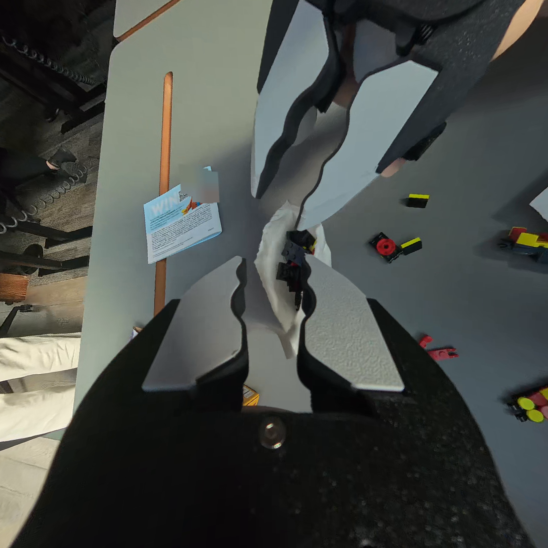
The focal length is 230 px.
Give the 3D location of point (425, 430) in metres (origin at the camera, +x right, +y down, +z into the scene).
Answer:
(0.035, 0.036, 0.053)

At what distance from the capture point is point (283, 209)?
0.188 m

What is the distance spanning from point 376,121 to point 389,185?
0.488 ft

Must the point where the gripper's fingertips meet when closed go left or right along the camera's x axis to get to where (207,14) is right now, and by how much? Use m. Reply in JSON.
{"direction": "left", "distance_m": 0.111}

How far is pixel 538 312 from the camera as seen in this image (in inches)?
7.03

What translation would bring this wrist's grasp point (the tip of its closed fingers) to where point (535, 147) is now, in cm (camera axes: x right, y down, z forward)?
(22.3, -9.8, 5.2)

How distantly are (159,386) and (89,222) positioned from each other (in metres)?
2.079

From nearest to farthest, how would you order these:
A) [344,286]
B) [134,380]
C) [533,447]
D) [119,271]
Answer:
[134,380] < [344,286] < [533,447] < [119,271]

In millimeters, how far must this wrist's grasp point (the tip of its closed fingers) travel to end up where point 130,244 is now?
323

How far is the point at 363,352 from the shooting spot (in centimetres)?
7.2

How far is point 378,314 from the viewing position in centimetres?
8.6

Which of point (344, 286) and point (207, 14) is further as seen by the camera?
point (207, 14)

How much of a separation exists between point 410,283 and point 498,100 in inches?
7.34

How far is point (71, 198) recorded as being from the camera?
1.779 meters

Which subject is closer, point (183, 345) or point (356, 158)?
point (183, 345)

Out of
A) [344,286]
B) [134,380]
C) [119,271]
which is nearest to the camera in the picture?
[134,380]

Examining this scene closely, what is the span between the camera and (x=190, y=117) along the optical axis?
365 mm

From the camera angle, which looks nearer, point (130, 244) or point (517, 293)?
point (517, 293)

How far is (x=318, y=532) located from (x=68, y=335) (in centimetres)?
147.7

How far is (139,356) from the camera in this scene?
0.232 feet

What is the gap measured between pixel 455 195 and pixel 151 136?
1.475 ft

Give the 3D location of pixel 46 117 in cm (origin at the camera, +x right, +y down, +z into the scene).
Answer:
(-206.7, -142.2, 208.5)

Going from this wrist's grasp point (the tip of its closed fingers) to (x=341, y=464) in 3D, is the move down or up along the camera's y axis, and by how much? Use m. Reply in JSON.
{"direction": "down", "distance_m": 0.046}

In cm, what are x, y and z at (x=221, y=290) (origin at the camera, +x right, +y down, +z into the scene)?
(-2.3, 0.7, 9.8)

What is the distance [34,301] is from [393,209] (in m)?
2.426

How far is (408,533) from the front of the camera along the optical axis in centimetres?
3.7

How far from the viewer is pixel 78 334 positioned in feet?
3.701
